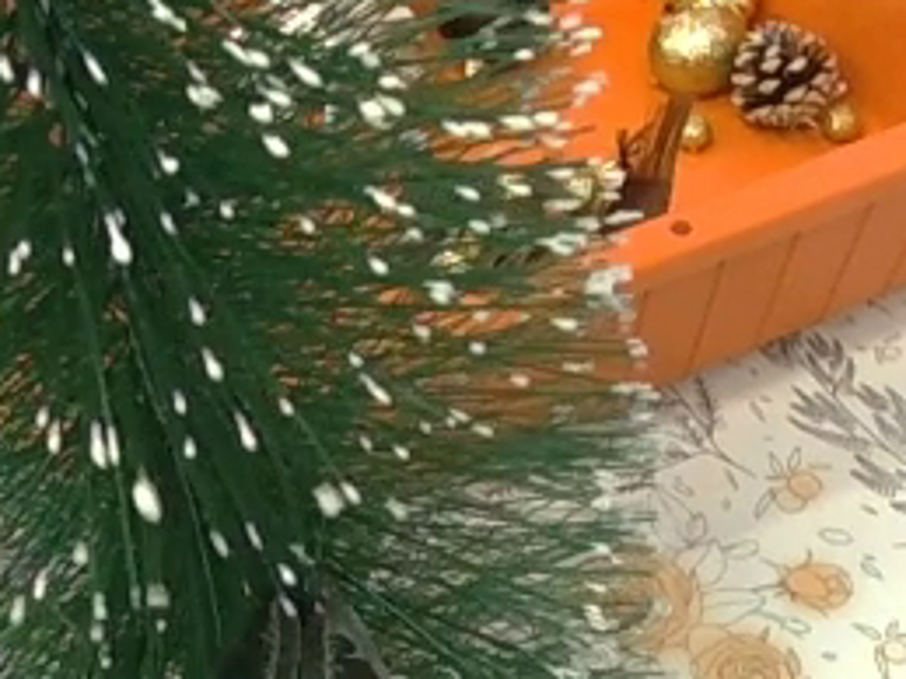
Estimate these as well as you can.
Which is nearer to bumping into the top border of the picture: the pine cone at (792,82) or the tree? Return JSON.
Answer: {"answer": "the pine cone"}
After mirroring the image left-to-right, would the tree sit to the left or right of the pine cone? Return JSON.
Answer: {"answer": "right"}
For a person standing where the camera is and facing the same way, which hand, left or right, is nearer to the pine cone? Return JSON.
Answer: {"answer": "right"}
If a gradient fades the image to black at its top edge, which of the pine cone or the tree would be dimmed more? Return JSON.
Answer: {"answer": "the pine cone"}
If a background remover erased everything farther away than the nearer of the tree and the pine cone, would the tree survive? Return JSON.
Answer: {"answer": "yes"}
If a fog effect that thickens with distance were added to this image, which of the pine cone or the tree would look more washed out? Return JSON.
Answer: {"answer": "the pine cone"}
